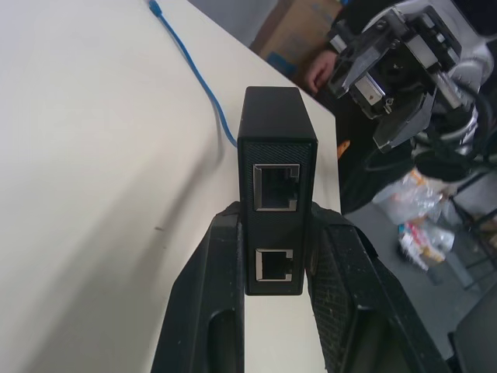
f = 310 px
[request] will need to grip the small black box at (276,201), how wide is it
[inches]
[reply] 0.7 inches
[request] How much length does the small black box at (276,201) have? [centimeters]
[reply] 6.9 centimeters
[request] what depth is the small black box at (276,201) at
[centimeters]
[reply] 8.1 centimeters
